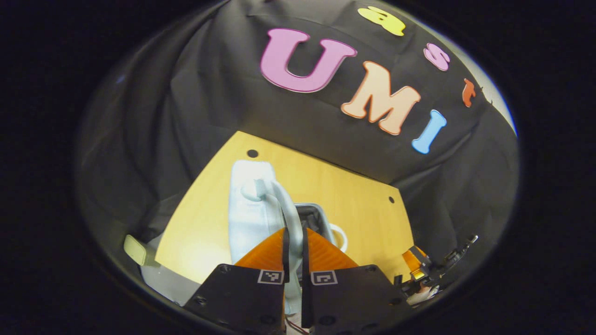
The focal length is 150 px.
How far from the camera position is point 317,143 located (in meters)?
0.698

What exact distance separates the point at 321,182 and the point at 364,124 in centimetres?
35.4

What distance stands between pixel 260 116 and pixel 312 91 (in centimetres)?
26.8

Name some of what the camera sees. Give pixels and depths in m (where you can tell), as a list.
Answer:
- suitcase lid (247, 218): 0.199 m
- pale green box (135, 249)
- grey floor (163, 279)

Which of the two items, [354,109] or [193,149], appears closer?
[354,109]

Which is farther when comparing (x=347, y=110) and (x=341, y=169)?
(x=341, y=169)

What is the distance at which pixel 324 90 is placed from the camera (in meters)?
0.491

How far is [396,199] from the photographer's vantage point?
0.780 metres

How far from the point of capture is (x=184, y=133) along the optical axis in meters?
0.649

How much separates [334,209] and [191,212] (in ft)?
1.727

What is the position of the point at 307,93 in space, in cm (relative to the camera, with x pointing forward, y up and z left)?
(51.0, 34.1, -3.6)

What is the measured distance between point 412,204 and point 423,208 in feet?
0.313

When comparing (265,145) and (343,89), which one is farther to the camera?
(265,145)

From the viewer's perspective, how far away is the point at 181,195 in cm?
81.3

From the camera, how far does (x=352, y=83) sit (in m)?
0.447

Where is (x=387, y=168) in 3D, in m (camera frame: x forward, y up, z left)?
(0.749, 0.017, -0.514)

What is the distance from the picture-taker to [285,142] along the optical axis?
723 millimetres

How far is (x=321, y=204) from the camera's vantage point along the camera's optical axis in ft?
1.877
